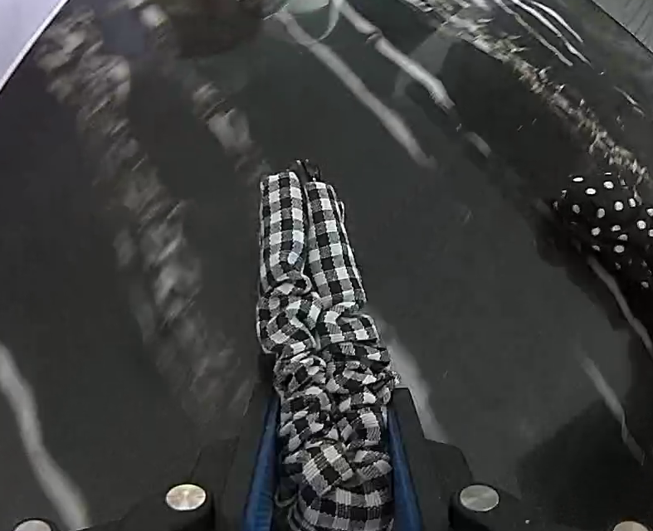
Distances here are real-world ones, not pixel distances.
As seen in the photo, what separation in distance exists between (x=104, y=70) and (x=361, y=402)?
6.38 inches

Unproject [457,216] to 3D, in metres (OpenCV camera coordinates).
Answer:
(0.044, -0.016, 0.166)

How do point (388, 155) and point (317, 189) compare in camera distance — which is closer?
point (317, 189)

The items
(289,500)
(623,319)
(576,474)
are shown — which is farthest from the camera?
(623,319)

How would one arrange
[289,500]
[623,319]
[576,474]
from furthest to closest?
[623,319], [576,474], [289,500]

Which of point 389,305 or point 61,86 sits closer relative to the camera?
point 389,305

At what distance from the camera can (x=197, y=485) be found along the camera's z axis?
8.3 cm

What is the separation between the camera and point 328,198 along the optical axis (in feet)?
0.452

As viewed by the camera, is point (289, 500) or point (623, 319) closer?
point (289, 500)

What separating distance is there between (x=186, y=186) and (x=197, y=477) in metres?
0.099

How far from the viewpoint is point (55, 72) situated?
0.583 feet

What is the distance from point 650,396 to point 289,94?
0.552ft

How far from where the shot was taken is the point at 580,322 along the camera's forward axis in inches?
6.00

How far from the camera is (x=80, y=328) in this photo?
0.431ft

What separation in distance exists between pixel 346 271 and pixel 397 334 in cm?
2.8

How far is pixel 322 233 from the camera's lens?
133mm

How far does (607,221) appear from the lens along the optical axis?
0.154 metres

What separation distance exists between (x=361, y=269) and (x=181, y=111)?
8.7 cm

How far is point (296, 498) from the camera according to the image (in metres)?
0.096

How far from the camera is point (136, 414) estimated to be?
4.84 inches

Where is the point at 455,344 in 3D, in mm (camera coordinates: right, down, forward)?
(38, 23, 144)

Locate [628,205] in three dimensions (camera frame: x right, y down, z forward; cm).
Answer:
(10.3, -2.1, 15.1)

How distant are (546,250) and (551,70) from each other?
10.8 centimetres
